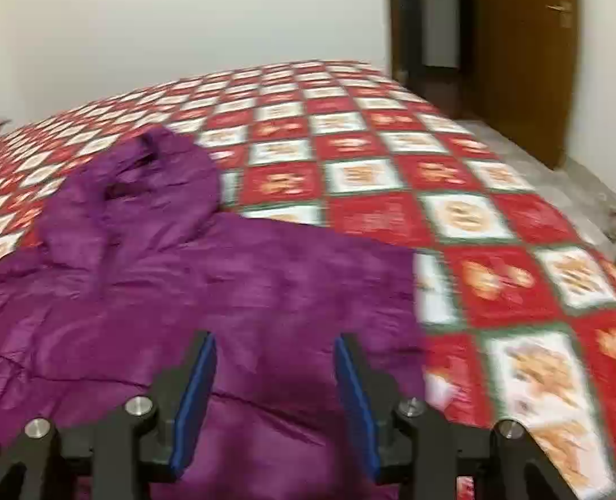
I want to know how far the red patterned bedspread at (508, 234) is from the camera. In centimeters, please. Depth: 30.0 centimeters.
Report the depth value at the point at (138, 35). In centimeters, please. Maybe 147.4 centimeters.
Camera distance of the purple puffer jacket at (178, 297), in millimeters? About 236 millimeters from the camera.
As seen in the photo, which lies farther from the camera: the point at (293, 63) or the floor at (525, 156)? That's the floor at (525, 156).
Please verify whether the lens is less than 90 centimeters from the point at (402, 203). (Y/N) Y
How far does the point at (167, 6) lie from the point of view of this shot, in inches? Estimated at 56.1 inches.
